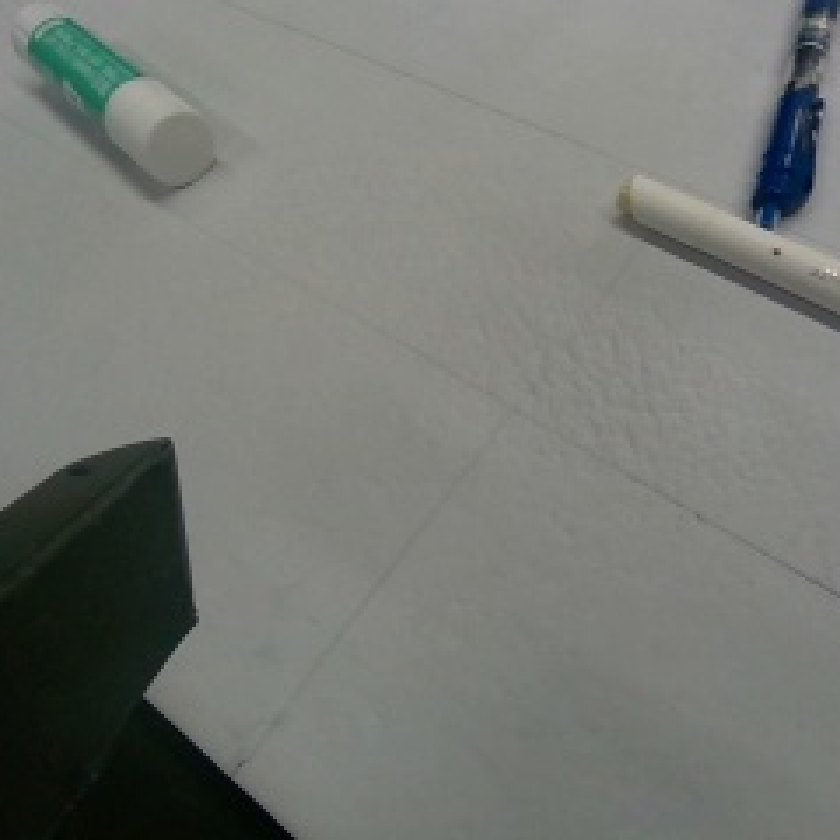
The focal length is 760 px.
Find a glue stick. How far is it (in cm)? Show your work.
Pixel: (155, 127)
Endpoints: (91, 115), (132, 67)
Size in the image = √((132 − 91)² + (115 − 67)²) = 63 px
Actual size ≈ 2.1 cm
Depth = focal length × actual size ÷ size in the image = 760 × 2.1 ÷ 63 = 25.3 cm
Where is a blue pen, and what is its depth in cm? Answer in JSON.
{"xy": [785, 183], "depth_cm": 22.0}
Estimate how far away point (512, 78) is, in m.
0.266
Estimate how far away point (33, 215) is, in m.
0.257
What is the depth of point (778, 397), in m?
0.198
